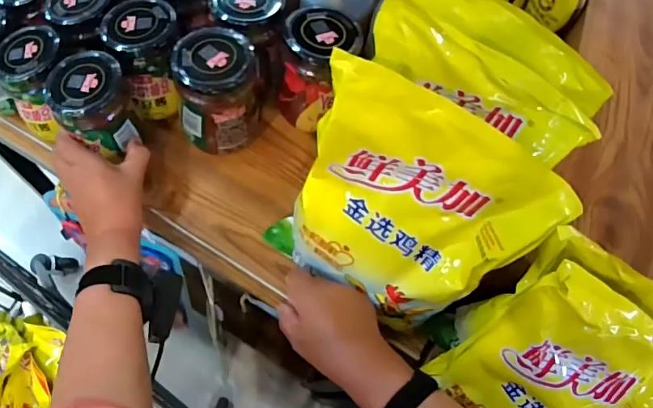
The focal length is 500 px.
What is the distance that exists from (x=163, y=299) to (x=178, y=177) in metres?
0.178

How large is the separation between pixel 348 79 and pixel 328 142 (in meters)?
0.072

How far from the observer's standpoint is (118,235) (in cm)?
44.2

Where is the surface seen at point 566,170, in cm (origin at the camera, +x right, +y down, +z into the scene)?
(26.1, -4.7, 49.4)

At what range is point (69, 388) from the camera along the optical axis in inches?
13.04

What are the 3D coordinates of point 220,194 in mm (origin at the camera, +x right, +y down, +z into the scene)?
(-125, -12, 584)

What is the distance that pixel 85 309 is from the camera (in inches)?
15.09

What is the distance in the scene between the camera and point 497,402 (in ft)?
1.368

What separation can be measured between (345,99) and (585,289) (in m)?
0.225

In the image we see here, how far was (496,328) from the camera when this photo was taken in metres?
0.388

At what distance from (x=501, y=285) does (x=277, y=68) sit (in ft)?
1.152

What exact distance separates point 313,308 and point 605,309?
0.260 m

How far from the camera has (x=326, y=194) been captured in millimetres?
457

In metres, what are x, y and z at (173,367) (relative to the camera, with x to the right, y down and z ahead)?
(-0.439, 0.477, 1.345)

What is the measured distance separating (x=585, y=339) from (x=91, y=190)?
0.473 metres

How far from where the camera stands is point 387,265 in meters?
0.465

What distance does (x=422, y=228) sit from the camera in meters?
0.440

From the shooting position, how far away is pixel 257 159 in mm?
625
